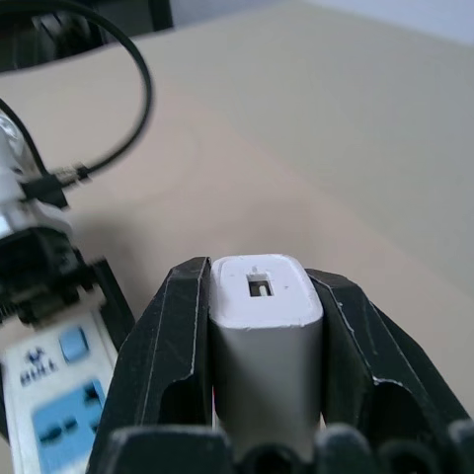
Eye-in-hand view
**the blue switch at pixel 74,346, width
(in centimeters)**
1.4 centimeters

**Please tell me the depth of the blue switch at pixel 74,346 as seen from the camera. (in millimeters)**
204 millimeters

